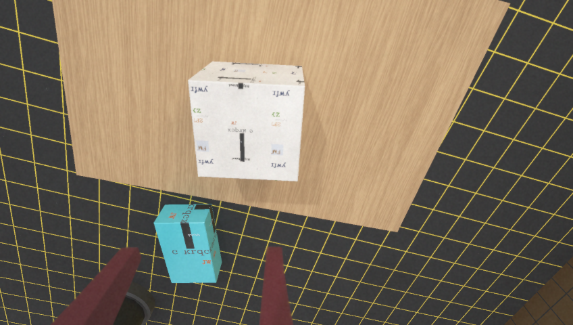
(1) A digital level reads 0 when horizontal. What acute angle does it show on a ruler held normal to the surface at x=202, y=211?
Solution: Approx. 0 degrees
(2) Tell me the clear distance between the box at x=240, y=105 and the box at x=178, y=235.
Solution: Approx. 9.3 cm
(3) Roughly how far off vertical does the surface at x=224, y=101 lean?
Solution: Approx. 90 degrees
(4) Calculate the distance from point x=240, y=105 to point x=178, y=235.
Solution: Approx. 20.7 cm
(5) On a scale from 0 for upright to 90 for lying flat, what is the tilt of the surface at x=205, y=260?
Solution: Approx. 90 degrees
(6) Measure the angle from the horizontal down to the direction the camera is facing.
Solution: Approx. 62 degrees
